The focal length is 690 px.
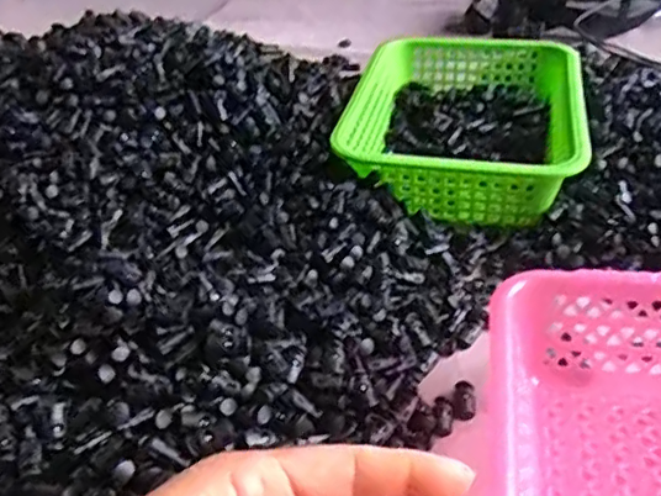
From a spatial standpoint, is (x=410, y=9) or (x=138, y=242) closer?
(x=138, y=242)

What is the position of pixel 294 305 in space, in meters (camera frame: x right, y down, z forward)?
(-0.026, 0.041, 0.497)

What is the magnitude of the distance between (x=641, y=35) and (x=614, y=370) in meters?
0.719

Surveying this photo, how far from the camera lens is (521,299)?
445mm

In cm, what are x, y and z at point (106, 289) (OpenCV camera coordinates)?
(-16.1, 3.0, 49.5)

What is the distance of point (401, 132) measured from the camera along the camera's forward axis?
75.9 centimetres

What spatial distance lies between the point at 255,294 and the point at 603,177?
342mm

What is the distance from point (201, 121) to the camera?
0.658 meters

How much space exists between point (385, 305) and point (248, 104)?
271 millimetres

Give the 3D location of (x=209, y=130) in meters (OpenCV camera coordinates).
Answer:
(-0.115, -0.112, 0.656)

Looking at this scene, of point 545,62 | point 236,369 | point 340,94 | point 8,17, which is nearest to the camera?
point 236,369

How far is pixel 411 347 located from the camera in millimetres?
502

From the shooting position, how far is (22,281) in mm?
548

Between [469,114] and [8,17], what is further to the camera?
[8,17]

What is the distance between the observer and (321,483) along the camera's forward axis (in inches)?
9.37

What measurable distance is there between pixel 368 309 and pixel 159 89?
1.050ft

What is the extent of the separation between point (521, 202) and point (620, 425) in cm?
22.1

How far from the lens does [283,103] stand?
68.5cm

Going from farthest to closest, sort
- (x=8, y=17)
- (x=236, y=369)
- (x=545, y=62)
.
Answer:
(x=8, y=17) > (x=545, y=62) > (x=236, y=369)

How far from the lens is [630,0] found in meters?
0.966

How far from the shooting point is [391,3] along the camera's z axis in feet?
4.075

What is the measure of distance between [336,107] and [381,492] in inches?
20.60

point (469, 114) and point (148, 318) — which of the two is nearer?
point (148, 318)
